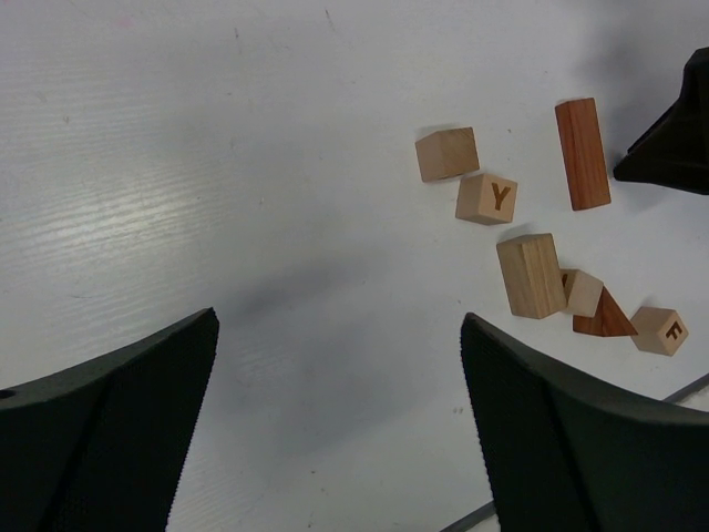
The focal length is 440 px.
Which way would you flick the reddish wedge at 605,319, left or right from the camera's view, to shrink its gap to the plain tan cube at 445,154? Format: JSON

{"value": "left"}

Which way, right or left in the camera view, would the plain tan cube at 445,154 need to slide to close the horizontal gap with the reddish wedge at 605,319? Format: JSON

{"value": "right"}

